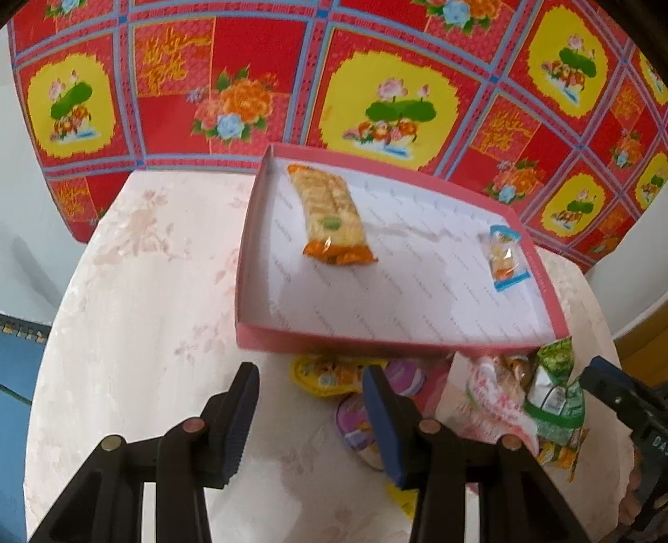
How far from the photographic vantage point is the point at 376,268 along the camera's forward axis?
0.210 m

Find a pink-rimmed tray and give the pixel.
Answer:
[395, 341]

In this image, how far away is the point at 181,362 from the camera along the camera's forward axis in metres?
0.134

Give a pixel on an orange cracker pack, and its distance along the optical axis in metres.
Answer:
[330,214], 0.197 metres

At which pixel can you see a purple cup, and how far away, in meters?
(358, 427), 0.125 meters

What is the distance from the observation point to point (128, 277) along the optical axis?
5.95 inches

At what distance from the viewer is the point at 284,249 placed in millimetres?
197

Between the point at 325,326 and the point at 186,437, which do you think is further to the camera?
the point at 325,326

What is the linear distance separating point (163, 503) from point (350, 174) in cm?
26.5

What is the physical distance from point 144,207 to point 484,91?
303mm

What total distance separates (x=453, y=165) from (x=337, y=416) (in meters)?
0.249

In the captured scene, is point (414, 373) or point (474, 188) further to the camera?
point (474, 188)

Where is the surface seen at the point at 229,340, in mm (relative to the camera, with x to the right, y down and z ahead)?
(-59, 39, 151)

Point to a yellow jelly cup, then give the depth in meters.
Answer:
[325, 378], 0.132 meters

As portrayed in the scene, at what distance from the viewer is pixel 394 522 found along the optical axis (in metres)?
0.108

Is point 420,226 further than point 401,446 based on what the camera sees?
Yes

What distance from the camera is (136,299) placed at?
0.476ft

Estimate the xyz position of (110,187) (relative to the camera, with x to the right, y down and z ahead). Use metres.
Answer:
(-0.233, -0.096, 0.225)

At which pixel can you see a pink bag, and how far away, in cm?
(489, 403), 11.3 cm

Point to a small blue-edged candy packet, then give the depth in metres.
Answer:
(505,259), 0.245 metres

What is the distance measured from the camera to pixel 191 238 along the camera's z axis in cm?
18.6

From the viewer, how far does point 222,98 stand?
0.185 metres
